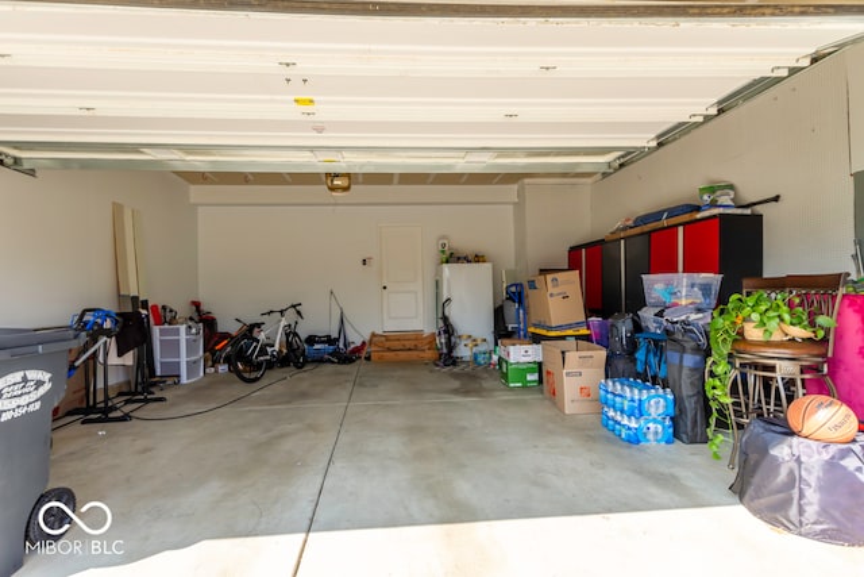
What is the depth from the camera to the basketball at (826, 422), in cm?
171.0
